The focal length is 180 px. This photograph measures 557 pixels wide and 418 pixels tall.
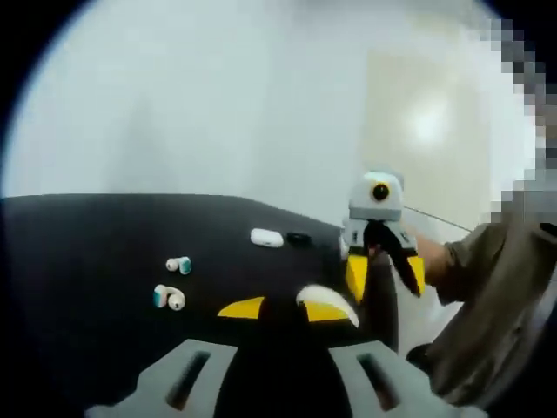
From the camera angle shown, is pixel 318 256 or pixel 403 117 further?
pixel 403 117

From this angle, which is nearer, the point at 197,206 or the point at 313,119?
the point at 197,206

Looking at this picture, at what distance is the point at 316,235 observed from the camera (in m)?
0.476

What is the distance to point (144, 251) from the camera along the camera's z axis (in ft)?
0.580

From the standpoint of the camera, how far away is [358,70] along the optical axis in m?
0.604

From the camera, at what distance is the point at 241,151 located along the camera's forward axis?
813 mm

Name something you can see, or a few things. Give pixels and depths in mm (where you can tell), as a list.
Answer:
- black table [87,244]
- pale wall [261,104]: 802 mm
- olive sleeve [470,261]
- white case [266,237]: 320 mm
- small black case [298,238]: 389 mm

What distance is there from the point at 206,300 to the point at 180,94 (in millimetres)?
647

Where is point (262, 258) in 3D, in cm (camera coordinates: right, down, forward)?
(-3.2, 6.4, 26.5)

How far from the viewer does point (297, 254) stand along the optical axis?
311mm

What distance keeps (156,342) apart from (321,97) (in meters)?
0.912

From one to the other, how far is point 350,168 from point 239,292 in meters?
0.648

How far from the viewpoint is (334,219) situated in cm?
72.3

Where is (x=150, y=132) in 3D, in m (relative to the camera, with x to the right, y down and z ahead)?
(-0.425, -0.259, 0.426)

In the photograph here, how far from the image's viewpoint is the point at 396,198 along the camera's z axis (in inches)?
8.33

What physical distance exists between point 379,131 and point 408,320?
2.630ft

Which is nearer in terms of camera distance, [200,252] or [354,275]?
[354,275]

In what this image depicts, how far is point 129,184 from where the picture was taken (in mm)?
419
